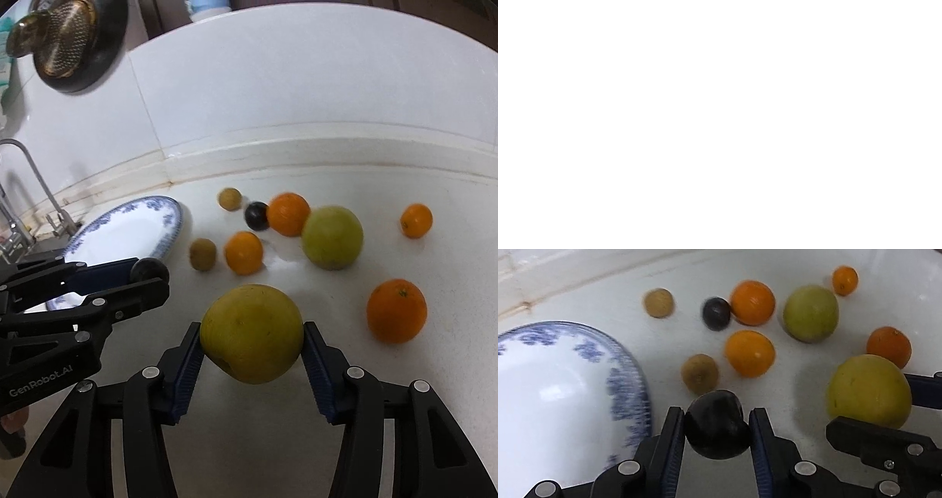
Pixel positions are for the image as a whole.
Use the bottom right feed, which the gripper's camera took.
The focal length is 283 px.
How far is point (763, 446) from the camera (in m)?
0.096
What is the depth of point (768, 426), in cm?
10.8
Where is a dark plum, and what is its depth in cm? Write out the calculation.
Position in the image: (717, 424)
Edges: (704, 395), (726, 459)
Apparent size = √((726 − 704)² + (459 − 395)²) = 68 px
Actual size ≈ 3.0 cm
Depth = focal length × actual size / apparent size = 283 × 3.0 / 68 = 12.5 cm
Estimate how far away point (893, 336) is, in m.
0.198
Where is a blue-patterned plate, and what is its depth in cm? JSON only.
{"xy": [521, 422], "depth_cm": 16.4}
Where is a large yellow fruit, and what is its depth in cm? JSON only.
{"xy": [868, 391], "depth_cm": 13.2}
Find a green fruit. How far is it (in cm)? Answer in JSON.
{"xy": [810, 314], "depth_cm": 21.3}
